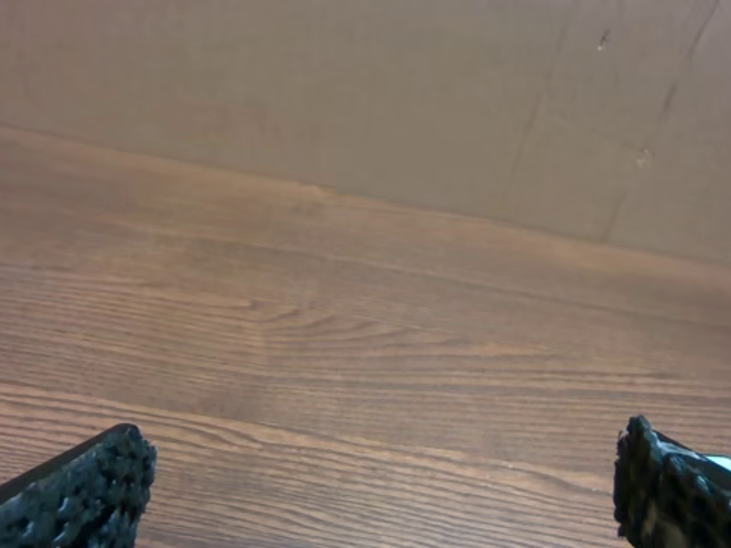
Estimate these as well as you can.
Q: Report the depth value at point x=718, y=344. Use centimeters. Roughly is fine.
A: 47 centimeters.
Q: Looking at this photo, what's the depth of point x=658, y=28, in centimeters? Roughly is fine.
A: 51 centimeters.
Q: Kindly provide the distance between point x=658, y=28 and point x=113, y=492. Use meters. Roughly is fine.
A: 0.63 meters.
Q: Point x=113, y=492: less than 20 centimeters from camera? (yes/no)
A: Yes.
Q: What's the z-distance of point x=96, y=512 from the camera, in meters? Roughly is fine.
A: 0.08 meters.
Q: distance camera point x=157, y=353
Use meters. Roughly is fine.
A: 0.35 meters.
